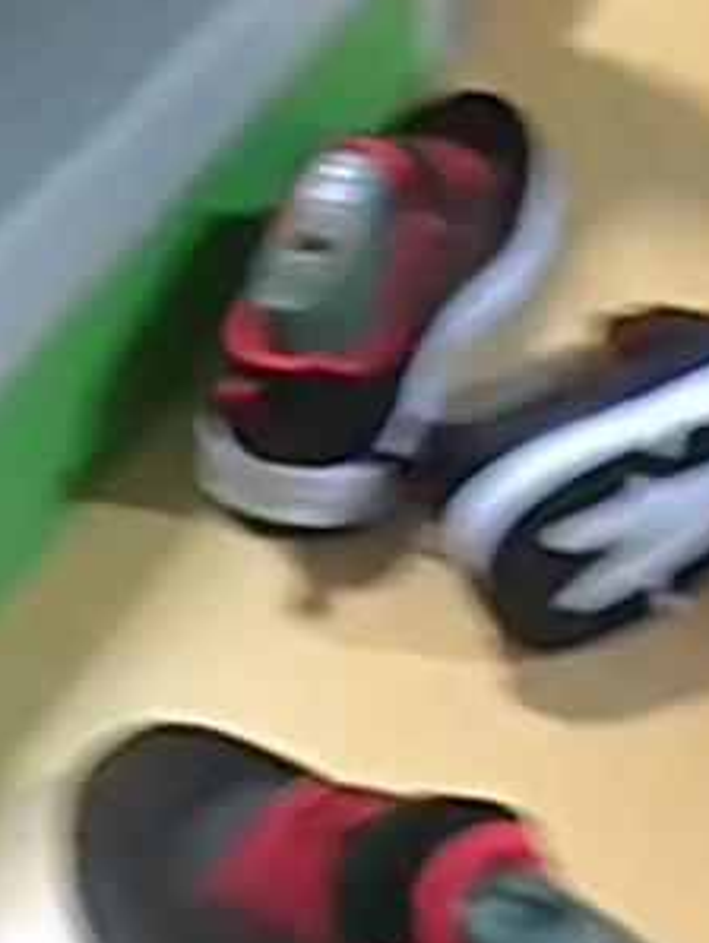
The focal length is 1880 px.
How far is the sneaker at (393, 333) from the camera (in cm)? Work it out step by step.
Opposite edges: (504, 96), (224, 512)
Actual size parallel to the image plane ≈ 19.9 cm
Apparent size = √((504 − 224)² + (512 − 96)²) = 501 px
Depth = focal length × actual size / apparent size = 1880 × 19.9 / 501 = 74.7 cm
